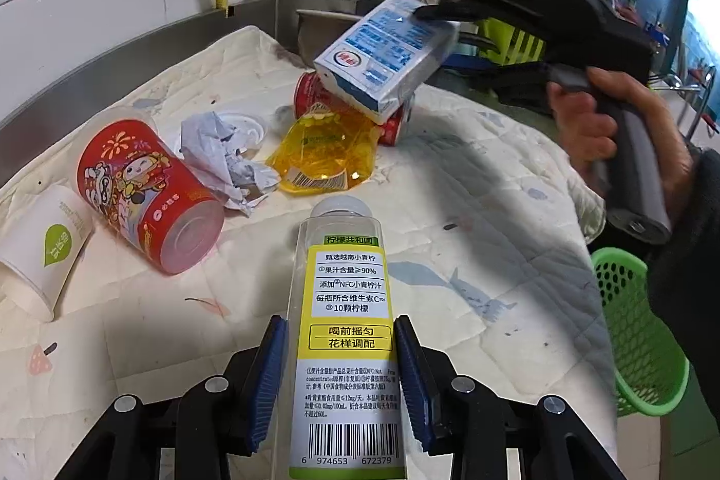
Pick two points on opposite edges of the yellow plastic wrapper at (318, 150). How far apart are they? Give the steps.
True size ≈ 8.9 cm
Opposite edges: (266, 158), (377, 143)
Apparent size = √((377 − 266)² + (158 − 143)²) = 112 px
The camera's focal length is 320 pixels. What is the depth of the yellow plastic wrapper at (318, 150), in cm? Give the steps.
Distance = focal length × true size / apparent size = 320 × 8.9 / 112 = 25.4 cm
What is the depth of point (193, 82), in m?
0.353
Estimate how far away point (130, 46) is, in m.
0.238
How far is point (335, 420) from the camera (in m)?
0.089
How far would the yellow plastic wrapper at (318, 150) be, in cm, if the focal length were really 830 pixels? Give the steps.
Distance = focal length × true size / apparent size = 830 × 8.9 / 112 = 66.0 cm
